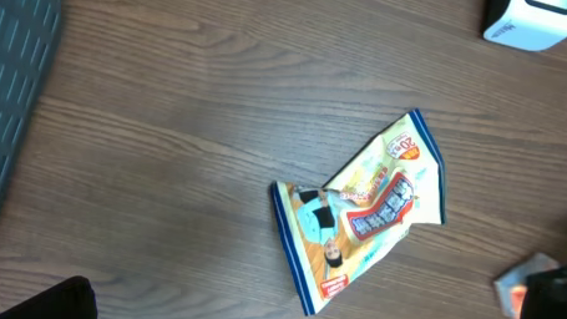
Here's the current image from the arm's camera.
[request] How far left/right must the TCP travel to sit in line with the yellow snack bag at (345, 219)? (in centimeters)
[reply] Right: 4.5 cm
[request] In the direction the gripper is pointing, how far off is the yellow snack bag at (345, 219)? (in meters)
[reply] 0.275 m
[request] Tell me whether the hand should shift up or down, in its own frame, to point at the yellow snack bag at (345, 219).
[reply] Down
